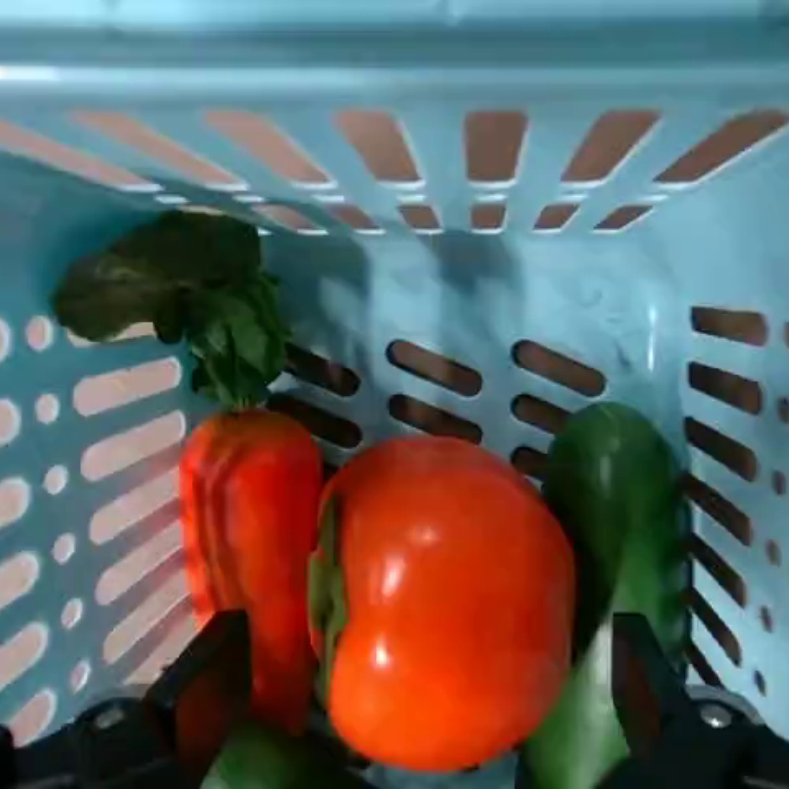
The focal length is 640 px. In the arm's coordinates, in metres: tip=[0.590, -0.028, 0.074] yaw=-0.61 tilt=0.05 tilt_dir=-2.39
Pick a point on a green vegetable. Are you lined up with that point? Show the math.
Green vegetable: at (613, 577)
Going straight down, the gripper lands at: (435, 620)
Gap right in the picture ≈ 0.049 m
Gap up in the picture ≈ -0.002 m
Picture right, in the arm's axes = (cos(yaw), sin(yaw)) = (cos(-0.61), sin(-0.61)) = (0.820, -0.573)
Picture up, in the arm's axes = (-sin(yaw), cos(yaw)) = (0.573, 0.820)
Move = gap right × picture right + gap up × picture up = 0.049 × (0.820, -0.573) + (-0.002) × (0.573, 0.820) = (0.039, -0.030) m
Goal = tip + move = (0.590, -0.028) + (0.039, -0.030) = (0.629, -0.058) m
Length of the move = √(0.039² + (-0.030)²) = 0.049 m
Lined up (within 0.02 m)? 0.049 ≥ 0.02, so no
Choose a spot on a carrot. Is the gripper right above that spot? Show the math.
Carrot: at (250, 553)
Going straight down, the gripper lands at: (435, 620)
Gap right in the picture ≈ -0.054 m
Gap up in the picture ≈ 0.007 m
Picture right, in the arm's axes = (cos(yaw), sin(yaw)) = (cos(-0.61), sin(-0.61)) = (0.820, -0.573)
Picture up, in the arm's axes = (-sin(yaw), cos(yaw)) = (0.573, 0.820)
Move = gap right × picture right + gap up × picture up = -0.054 × (0.820, -0.573) + 0.007 × (0.573, 0.820) = (-0.040, 0.037) m
Goal = tip + move = (0.590, -0.028) + (-0.040, 0.037) = (0.550, 0.009) m
Length of the move = √((-0.040)² + 0.037²) = 0.054 m
Lined up (within 0.02 m)? 0.054 ≥ 0.02, so no
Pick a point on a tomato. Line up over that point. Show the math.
Tomato: at (447, 602)
Going straight down, the gripper lands at: (435, 620)
Gap right in the picture ≈ 0.004 m
Gap up in the picture ≈ 0.009 m
Picture right, in the arm's axes = (cos(yaw), sin(yaw)) = (cos(-0.61), sin(-0.61)) = (0.820, -0.573)
Picture up, in the arm's axes = (-sin(yaw), cos(yaw)) = (0.573, 0.820)
Move = gap right × picture right + gap up × picture up = 0.004 × (0.820, -0.573) + 0.009 × (0.573, 0.820) = (0.008, 0.005) m
Goal = tip + move = (0.590, -0.028) + (0.008, 0.005) = (0.598, -0.023) m
Length of the move = √(0.008² + 0.005²) = 0.009 m
Lined up before the move (within 0.02 m)? 0.009 < 0.02, so yes
